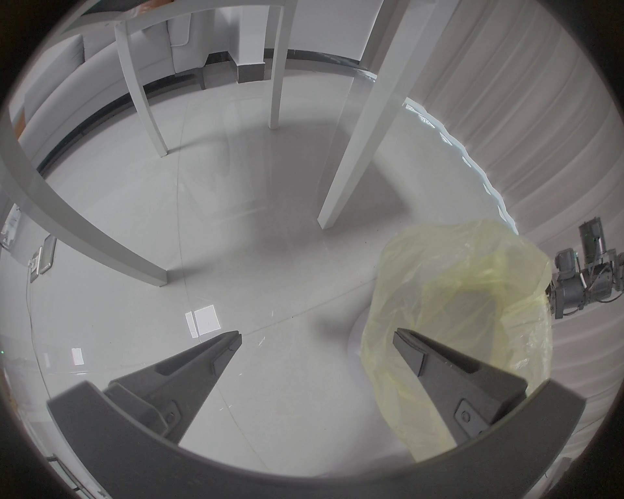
point (268,238) depth estimate (mm):
310
point (218,367) range from camera (mm):
69
farther from lens, point (248,376) or point (318,251):
point (318,251)
more remote of point (256,109) and point (339,394):
point (256,109)
camera depth of point (186,239) (mm):
276
